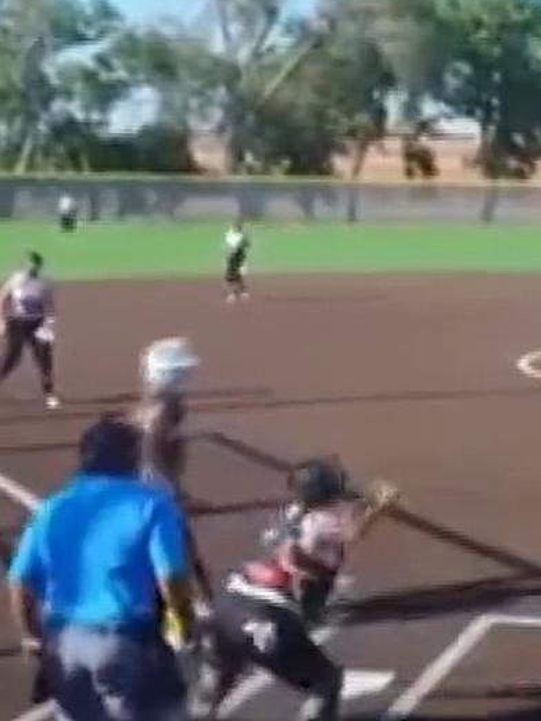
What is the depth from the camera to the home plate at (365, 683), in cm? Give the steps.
Edges: (343, 678), (394, 678)
True size across the view ≈ 24.5 cm
Size in pixels = 394 - 343 = 51 px
Focal length ≈ 1890 px
Depth = focal length · true size / size in pixels = 1890 · 24.5 / 51 = 907.9 cm
